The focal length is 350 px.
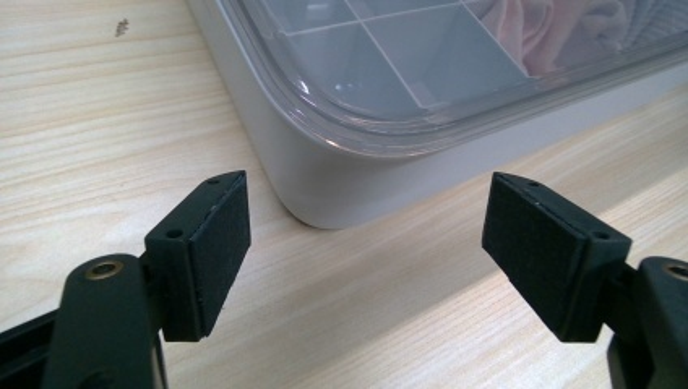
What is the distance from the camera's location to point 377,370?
0.148 metres

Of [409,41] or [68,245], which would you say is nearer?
[68,245]

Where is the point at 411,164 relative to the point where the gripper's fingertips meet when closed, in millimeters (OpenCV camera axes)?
(13, -12, 8)

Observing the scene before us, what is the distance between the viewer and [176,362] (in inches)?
5.41

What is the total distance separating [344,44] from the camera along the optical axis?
16.5cm

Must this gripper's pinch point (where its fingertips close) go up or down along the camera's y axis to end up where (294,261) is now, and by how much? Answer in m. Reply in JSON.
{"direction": "down", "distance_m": 0.029}

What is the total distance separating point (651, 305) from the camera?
0.060 meters

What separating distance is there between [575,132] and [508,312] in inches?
5.14

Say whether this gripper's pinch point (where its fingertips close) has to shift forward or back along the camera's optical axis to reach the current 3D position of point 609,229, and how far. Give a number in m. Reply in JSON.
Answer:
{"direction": "back", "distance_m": 0.038}

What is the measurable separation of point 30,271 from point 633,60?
0.263 m

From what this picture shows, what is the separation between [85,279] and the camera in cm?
6.5

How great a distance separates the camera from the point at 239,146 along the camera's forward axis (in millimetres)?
186

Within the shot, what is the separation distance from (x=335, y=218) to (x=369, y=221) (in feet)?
0.093

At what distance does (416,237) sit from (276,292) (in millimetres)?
74

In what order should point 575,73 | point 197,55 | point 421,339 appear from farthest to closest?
point 197,55, point 421,339, point 575,73

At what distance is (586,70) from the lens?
0.136 metres

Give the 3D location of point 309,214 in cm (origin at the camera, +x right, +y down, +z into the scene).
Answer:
(-1.5, 0.9, 15.6)

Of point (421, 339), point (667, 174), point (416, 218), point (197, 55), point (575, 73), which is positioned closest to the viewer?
point (575, 73)

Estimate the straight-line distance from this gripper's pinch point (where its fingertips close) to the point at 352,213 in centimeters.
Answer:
4.2

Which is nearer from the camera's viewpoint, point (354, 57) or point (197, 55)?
point (354, 57)

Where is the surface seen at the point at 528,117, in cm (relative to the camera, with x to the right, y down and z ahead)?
(6.7, -2.8, 12.7)

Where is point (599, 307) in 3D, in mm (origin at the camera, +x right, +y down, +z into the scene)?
(54, 24, 74)

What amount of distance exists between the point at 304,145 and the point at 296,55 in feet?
0.097

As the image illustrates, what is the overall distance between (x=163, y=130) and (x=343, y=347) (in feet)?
0.461

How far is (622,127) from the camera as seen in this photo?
0.249 metres

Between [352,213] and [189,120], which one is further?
[189,120]

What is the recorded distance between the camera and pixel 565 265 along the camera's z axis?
75mm
